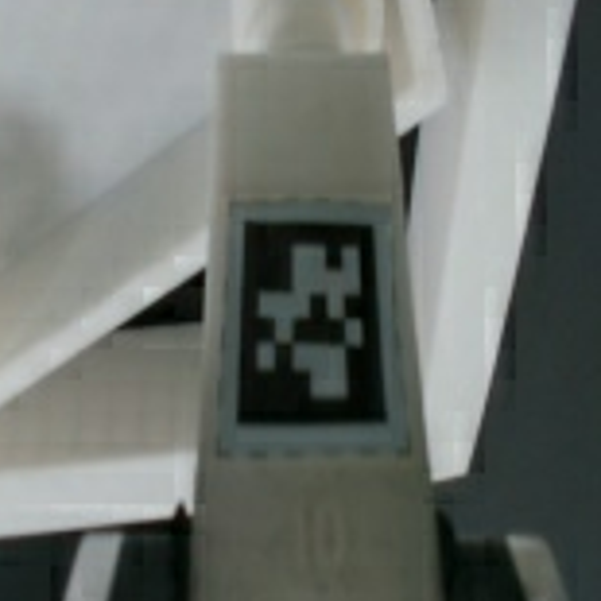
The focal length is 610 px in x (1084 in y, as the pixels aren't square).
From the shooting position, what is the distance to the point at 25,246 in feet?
0.571

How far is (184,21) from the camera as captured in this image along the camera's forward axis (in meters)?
0.152

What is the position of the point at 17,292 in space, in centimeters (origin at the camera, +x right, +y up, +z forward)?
(-8.0, 0.1, 17.0)

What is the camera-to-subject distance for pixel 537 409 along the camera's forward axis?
0.253 metres

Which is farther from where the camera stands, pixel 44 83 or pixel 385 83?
pixel 44 83

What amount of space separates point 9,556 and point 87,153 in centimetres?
14.5

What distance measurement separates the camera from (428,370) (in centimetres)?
18.4

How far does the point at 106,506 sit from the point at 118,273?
63mm

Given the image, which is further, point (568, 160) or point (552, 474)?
point (552, 474)

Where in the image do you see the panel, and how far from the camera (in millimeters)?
[67, 405], 197 millimeters

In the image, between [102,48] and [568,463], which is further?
[568,463]

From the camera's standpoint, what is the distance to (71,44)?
0.496 feet

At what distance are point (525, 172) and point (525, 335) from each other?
0.283 feet

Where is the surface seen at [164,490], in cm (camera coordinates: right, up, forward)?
(-4.5, -3.5, 20.1)

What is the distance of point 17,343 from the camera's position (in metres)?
0.164

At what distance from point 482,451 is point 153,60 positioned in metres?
0.171

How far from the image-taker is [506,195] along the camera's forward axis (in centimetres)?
15.6

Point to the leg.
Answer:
(319, 250)

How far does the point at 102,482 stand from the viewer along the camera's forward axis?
19.6 centimetres
